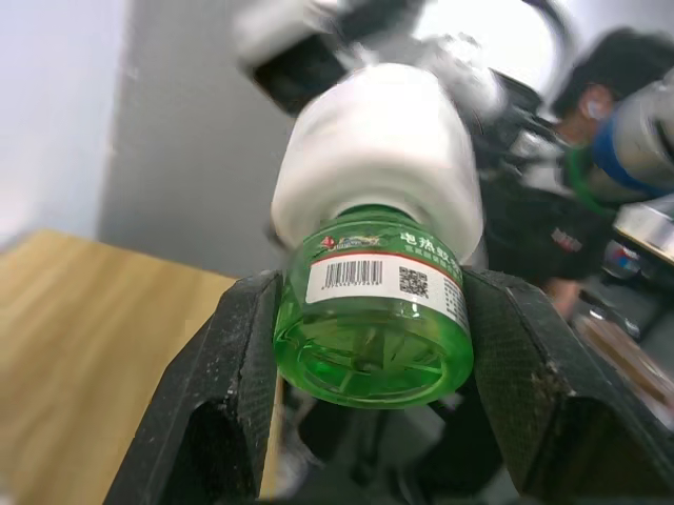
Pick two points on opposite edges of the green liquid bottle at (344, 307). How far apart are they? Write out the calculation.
Real span ~ 3.6 cm
Endpoints: (280, 307), (463, 307)
Span in pixels = 463 - 280 = 183 px
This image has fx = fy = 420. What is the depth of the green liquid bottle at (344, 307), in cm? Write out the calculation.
Depth = focal length * real span / span in pixels = 420 * 3.6 / 183 = 8.3 cm
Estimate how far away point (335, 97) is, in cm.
12.5
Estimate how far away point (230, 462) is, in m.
0.064
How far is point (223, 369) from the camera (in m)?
0.063
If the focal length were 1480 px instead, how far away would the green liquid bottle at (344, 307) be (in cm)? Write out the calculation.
Depth = focal length * real span / span in pixels = 1480 * 3.6 / 183 = 29.1 cm
